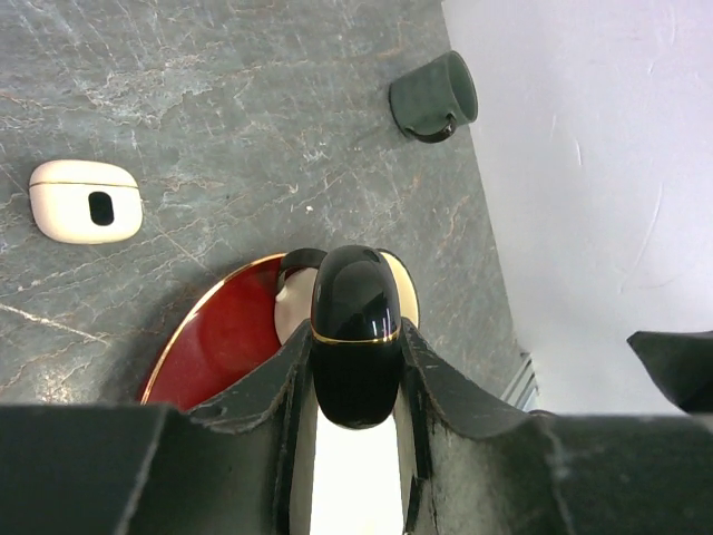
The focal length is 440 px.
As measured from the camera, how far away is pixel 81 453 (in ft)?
0.103

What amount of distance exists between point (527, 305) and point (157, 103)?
2.468 ft

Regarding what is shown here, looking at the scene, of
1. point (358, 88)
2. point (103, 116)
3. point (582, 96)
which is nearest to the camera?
point (103, 116)

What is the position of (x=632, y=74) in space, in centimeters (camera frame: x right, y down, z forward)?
(43.1, -31.2, 68.9)

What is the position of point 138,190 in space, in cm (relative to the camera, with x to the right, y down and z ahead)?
(-14.3, -5.0, 27.6)

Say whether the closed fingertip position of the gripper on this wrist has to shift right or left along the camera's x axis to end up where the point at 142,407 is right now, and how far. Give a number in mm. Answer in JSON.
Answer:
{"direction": "left", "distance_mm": 16}

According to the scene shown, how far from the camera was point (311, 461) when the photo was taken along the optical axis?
11.2 cm

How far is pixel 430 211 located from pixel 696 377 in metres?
0.361

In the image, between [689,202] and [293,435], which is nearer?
[293,435]

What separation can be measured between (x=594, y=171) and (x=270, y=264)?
649mm

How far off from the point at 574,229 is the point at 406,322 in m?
0.746

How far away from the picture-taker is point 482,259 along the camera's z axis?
0.756 m

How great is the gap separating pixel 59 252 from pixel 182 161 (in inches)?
4.10

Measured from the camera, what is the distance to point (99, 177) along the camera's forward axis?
0.234 m

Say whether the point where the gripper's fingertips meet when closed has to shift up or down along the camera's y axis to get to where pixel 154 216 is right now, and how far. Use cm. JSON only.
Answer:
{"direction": "up", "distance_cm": 5.3}

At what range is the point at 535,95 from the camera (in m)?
0.768

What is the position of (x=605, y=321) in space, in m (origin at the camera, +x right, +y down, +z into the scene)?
(0.443, 0.095, 0.789)

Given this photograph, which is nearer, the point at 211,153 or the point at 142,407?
the point at 142,407

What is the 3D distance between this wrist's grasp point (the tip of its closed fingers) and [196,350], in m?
0.178

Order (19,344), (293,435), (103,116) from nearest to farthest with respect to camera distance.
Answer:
(293,435) < (19,344) < (103,116)

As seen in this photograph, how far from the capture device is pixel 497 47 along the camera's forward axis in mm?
785

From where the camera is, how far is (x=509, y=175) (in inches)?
32.27

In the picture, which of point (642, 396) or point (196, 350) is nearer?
point (196, 350)

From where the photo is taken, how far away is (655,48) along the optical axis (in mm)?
668

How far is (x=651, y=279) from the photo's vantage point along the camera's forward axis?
73.4cm

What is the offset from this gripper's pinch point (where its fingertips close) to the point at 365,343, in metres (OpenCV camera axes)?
(0.002, -0.001, -0.046)

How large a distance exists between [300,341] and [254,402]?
1.56 inches
